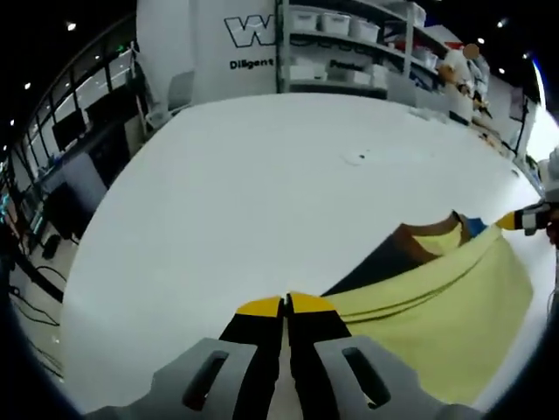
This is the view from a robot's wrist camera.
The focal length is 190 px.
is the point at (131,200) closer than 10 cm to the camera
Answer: no
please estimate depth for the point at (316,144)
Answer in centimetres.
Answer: 31.0 cm
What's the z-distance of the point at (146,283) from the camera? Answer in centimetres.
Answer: 13.2 cm
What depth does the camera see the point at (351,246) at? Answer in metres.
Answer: 0.163 m
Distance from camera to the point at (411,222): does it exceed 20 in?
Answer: no
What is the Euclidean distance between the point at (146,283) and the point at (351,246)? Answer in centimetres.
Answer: 20.2 cm
